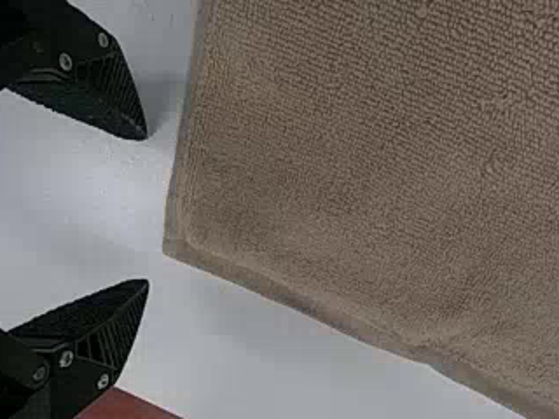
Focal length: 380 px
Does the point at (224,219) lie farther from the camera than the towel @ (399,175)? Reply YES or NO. YES
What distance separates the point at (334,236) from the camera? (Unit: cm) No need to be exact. 19 centimeters
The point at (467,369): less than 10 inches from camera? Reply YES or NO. YES
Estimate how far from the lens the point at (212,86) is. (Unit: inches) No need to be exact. 7 inches
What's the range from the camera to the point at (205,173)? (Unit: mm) 191 millimeters
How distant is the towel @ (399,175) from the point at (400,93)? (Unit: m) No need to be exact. 0.03 meters
